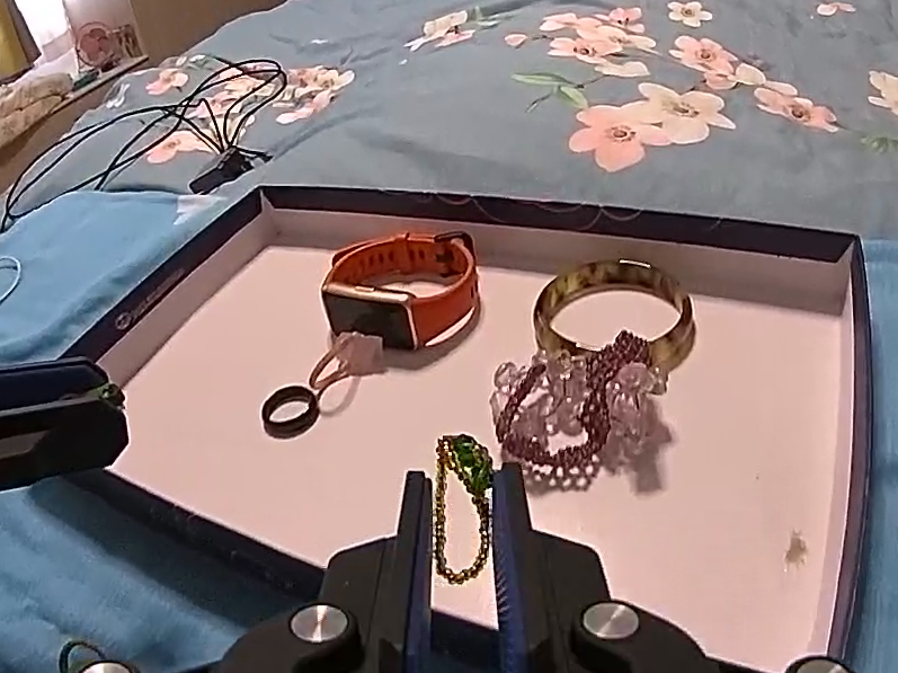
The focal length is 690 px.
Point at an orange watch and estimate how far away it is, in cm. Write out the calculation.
Position in the image: (362, 301)
Edges: (322, 290), (478, 290)
Size in pixels = 478 - 322 = 156 px
Physical size: about 6.2 cm
Distance = focal length * physical size / size in pixels = 690 * 6.2 / 156 = 27.4 cm
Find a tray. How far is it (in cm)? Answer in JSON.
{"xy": [737, 530], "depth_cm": 18.5}
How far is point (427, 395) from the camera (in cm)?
25.4
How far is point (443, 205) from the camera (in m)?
0.316
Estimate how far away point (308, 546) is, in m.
0.209
